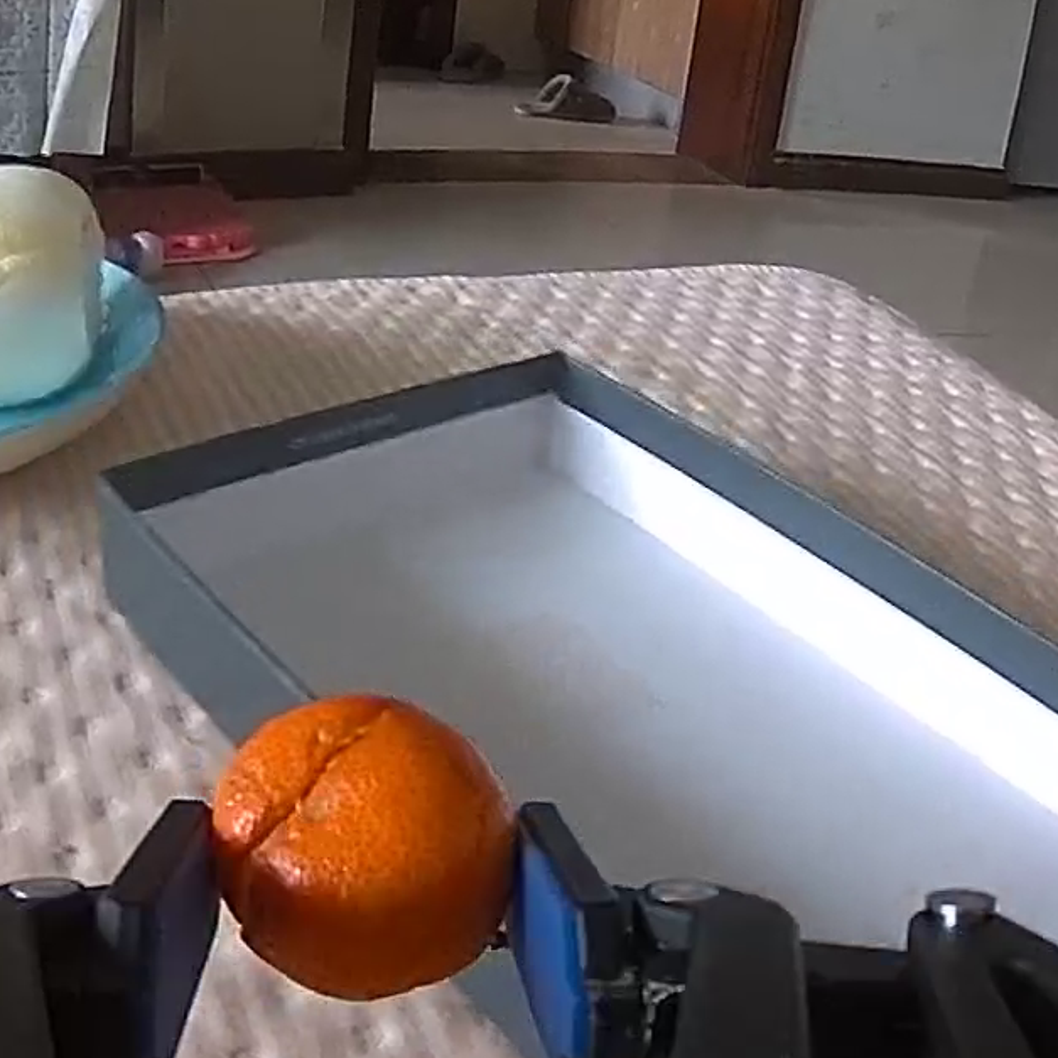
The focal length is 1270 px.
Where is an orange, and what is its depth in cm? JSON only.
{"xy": [363, 824], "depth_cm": 14.0}
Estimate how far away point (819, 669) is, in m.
0.35
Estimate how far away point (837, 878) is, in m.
0.28
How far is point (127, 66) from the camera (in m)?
2.00
